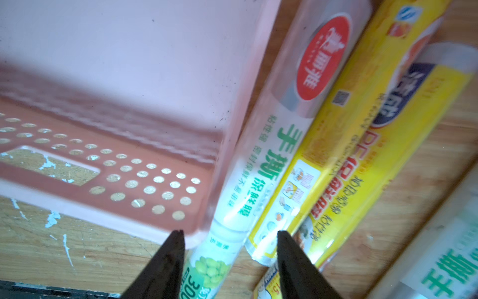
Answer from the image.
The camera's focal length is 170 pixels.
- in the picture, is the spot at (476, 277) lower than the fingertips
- Yes.
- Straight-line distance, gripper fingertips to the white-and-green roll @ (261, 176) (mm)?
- 51 mm.
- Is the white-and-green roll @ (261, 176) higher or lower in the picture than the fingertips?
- Higher.
